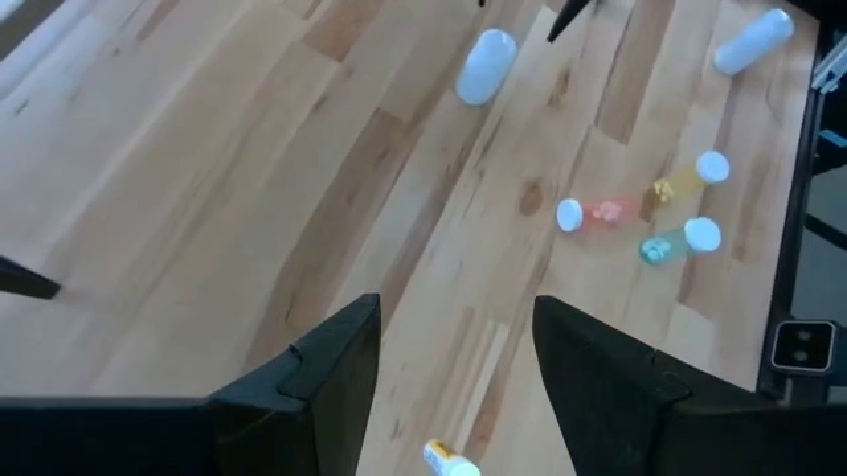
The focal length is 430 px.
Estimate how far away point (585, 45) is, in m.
0.43
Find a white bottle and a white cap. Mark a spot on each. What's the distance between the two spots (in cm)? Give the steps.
White bottle: at (490, 61), depth ≈ 33.1 cm
White cap: at (702, 229), depth ≈ 32.6 cm
Gap in the image plane ≈ 20.8 cm
Depth gap = 33.1 − 32.6 = 0.5 cm
Straight-line distance = √(gap in the image plane² + depth gap²) = √(20.8² + 0.5²) = 20.8 cm
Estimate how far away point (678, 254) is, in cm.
35.8
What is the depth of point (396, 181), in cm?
34.6
